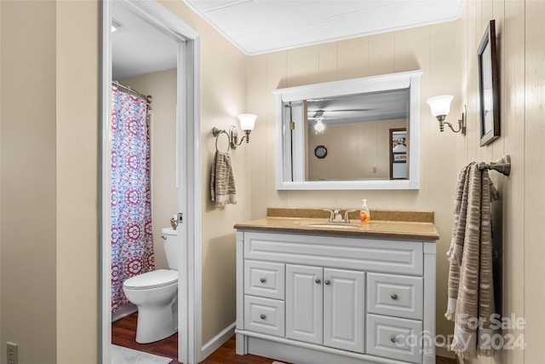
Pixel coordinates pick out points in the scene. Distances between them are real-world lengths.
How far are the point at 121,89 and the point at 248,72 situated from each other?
1349mm

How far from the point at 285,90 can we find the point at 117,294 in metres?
2.36

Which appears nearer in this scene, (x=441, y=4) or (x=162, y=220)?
(x=441, y=4)

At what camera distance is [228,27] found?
7.92 feet

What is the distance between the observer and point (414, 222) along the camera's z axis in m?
2.37

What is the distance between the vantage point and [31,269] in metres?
1.39

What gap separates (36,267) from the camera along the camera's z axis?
4.53ft

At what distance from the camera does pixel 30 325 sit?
4.59ft

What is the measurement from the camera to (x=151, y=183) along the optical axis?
10.8 ft

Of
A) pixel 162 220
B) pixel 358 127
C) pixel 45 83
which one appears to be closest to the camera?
pixel 45 83

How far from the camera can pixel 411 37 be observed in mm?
2400

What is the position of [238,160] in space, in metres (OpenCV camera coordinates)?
(-0.29, -0.18, 2.75)

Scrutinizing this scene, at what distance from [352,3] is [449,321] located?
89.7 inches

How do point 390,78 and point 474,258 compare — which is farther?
point 390,78

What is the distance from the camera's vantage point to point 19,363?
1.44 metres

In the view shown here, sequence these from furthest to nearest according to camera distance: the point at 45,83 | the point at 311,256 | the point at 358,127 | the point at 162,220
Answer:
the point at 162,220
the point at 358,127
the point at 311,256
the point at 45,83

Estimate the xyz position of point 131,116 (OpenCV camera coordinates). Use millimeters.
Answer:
(-1331, -619, 3029)

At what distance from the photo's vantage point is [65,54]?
1362mm

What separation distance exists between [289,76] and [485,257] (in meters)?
2.16

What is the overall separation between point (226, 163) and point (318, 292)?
1.14 m

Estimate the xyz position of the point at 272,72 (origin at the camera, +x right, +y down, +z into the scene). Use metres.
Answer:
(0.00, -0.97, 2.82)

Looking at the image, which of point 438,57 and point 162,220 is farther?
point 162,220

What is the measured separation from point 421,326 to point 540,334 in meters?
1.19
